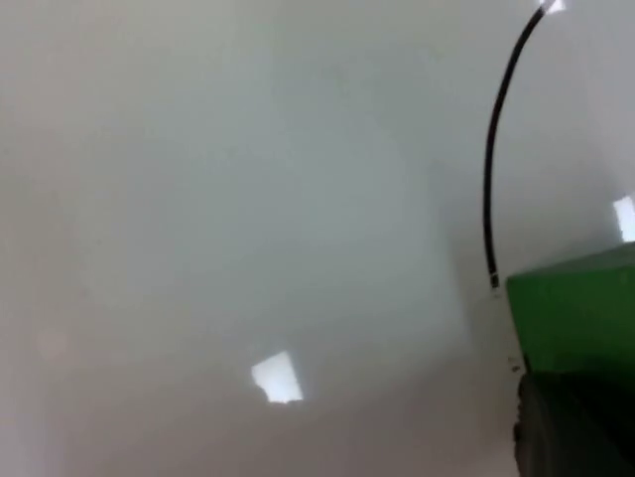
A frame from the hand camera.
How far off is pixel x=347, y=415 from the green cube at x=584, y=307?
5.3 centimeters

depth of the green cube at x=584, y=307
11.6 centimeters

Less than 9 centimeters between the lens and pixel x=375, y=288? (yes/no)
no

Distance of pixel x=142, y=62 from the lens?
12.5 centimeters

What's the distance from my viewpoint to pixel x=113, y=92?
12.3 centimeters

What depth does the camera see pixel x=392, y=388 at?
13.5 centimeters

In this picture, how far from the camera is pixel x=347, y=415?
13.1 centimeters

